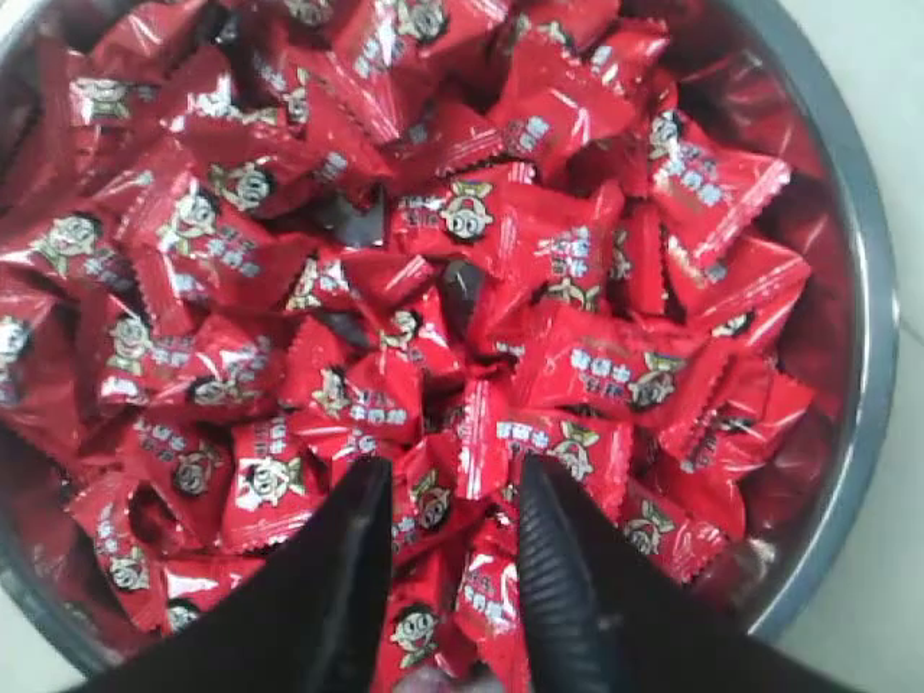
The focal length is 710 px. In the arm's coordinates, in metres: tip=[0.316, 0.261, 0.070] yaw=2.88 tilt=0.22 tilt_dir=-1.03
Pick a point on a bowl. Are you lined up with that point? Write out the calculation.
Bowl: at (755, 83)
Where the gripper would land: (491, 393)
Gap right in the picture: about 0.054 m
Gap up in the picture: about 0.076 m
Picture right, in the arm's axes = (cos(yaw), sin(yaw)) = (cos(2.88), sin(2.88)) = (-0.966, 0.259)
Picture up, in the arm's axes = (-sin(yaw), cos(yaw)) = (-0.259, -0.966)
Move = gap right * picture right + gap up * picture up = 0.054 * (-0.966, 0.259) + 0.076 * (-0.259, -0.966) = (-0.072, -0.059) m
New position = tip + move = (0.316, 0.261) + (-0.072, -0.059) = (0.244, 0.202) m
Distance to move = sqrt((-0.072)^2 + (-0.059)^2) = 0.093 m
Lined up (within 0.02 m)? 0.093 >= 0.02, so no
